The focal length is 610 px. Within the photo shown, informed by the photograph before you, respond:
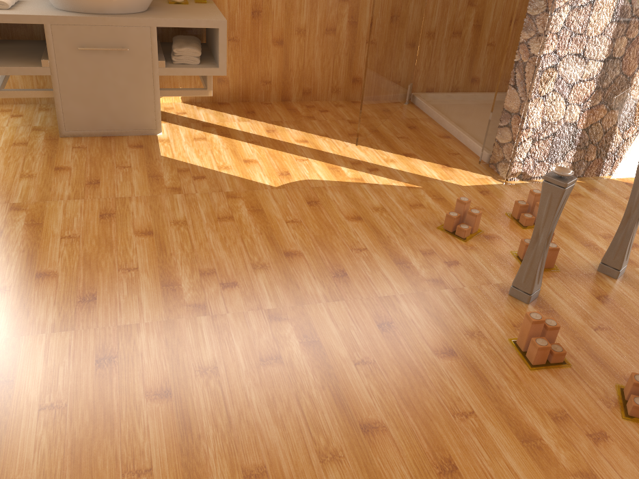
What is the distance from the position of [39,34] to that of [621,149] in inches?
119

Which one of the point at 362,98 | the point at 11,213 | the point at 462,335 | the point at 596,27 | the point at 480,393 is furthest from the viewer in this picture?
the point at 362,98

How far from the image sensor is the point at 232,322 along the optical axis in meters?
1.86

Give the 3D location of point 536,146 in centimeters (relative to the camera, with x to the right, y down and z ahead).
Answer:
(102, -44, 285)

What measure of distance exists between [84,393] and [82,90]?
5.84ft

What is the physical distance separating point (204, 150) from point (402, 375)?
1688 millimetres

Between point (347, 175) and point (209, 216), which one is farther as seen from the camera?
point (347, 175)

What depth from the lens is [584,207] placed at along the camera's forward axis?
9.09ft

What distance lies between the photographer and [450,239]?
241 centimetres

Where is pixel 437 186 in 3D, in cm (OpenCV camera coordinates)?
(55, -25, 283)

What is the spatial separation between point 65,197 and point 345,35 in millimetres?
1952

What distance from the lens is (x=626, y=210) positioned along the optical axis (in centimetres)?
217

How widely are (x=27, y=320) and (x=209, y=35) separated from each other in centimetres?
198

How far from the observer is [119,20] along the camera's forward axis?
276 cm

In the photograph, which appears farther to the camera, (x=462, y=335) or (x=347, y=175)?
(x=347, y=175)

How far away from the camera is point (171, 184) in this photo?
2.62 m

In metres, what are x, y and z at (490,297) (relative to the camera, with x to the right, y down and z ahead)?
(0.59, 0.20, 2.09)

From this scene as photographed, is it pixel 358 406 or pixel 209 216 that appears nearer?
pixel 358 406

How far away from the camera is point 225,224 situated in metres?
2.37

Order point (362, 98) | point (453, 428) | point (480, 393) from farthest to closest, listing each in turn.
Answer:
1. point (362, 98)
2. point (480, 393)
3. point (453, 428)

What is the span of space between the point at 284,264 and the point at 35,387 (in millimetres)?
899

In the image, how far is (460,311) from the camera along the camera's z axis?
200 centimetres

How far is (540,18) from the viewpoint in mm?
2568
